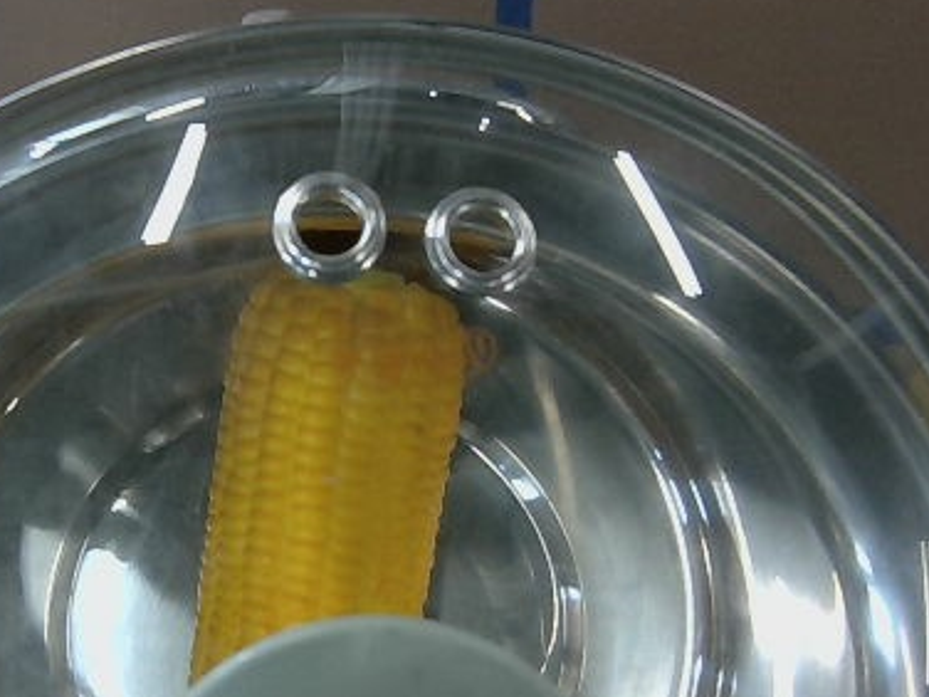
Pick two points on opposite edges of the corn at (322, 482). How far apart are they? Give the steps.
True size ≈ 5.0 cm
Edges: (214, 463), (442, 505)
Size in the image = √((442 − 214)² + (505 − 463)²) = 232 px
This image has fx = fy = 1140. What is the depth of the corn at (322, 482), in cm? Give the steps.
Depth = focal length × true size ÷ size in the image = 1140 × 5.0 ÷ 232 = 24.6 cm
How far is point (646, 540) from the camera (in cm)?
27.1
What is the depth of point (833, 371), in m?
0.197
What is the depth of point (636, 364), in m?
0.237
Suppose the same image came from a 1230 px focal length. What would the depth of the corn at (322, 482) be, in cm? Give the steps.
Depth = focal length × true size ÷ size in the image = 1230 × 5.0 ÷ 232 = 26.5 cm
